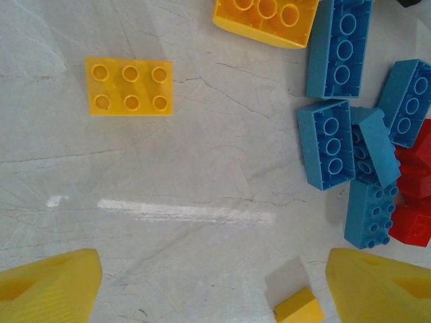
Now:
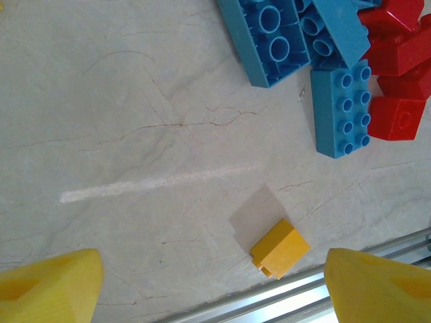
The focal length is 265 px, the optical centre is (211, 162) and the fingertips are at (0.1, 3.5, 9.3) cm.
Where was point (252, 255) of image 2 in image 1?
[275, 313]
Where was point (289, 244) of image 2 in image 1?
[307, 311]
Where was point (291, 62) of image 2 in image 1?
[341, 174]
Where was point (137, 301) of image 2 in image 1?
out of view
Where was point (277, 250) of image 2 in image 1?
[297, 314]
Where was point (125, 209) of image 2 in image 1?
[194, 253]
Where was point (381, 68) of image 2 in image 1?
[406, 190]
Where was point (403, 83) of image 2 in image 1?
[422, 204]
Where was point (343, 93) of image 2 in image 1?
[374, 202]
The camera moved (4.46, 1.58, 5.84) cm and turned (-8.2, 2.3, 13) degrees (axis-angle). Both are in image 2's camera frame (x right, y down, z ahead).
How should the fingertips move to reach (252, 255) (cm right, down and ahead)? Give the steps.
Same point in image 1: (275, 313)
Lens distortion: small
Without the rotation = (275, 313) rotated by (8.2, -2.3, -13) degrees = (286, 250)
Disparity in x = 286 - 252 = 34 px
Pixels from centre = 286 - 211 = 75 px
Depth = (focal length * move right - pixels from centre * move ahead) / disparity = (265 * 4.46 - 75 * 5.84) / 34 = (1181.9 - 438) / 34 = 743.9 / 34 = 21.9 cm
Right of the camera = (x - centre x) * depth / focal length = (252 - 211) * 21.9 / 265 = 3.4 cm
Down from the camera = (y - centre y) * depth / focal length = (255 - 162) * 21.9 / 265 = 7.7 cm
Offset = (right, down, depth) - fingertips = (3.4, 7.7, 21.9) - (0.1, 3.5, 9.3) = (3.3, 4.2, 12.6) cm
Between the fingers? no
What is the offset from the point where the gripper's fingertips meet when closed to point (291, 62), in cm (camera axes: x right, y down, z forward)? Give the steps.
Same point in image 1: (341, 174)
Lens distortion: small
Without the rotation = (341, 174) rotated by (8.2, -2.3, -13) degrees = (325, 108)
Disparity in y = 108 - 62 = 46 px
Pixels from centre = 108 - 162 = -54 px
Depth = (focal length * move down - pixels from centre * move ahead) / disparity = (265 * 1.58 - (-54) * 5.84) / 46 = (418.7 - (-315.36)) / 46 = 734.06 / 46 = 16.0 cm
Right of the camera = (x - centre x) * depth / focal length = (291 - 211) * 16.0 / 265 = 4.8 cm
Down from the camera = (y - centre y) * depth / focal length = (62 - 162) * 16.0 / 265 = -6.0 cm
Offset = (right, down, depth) - fingertips = (4.8, -6.0, 16.0) - (0.1, 3.5, 9.3) = (4.7, -9.5, 6.7) cm
Between the fingers? no
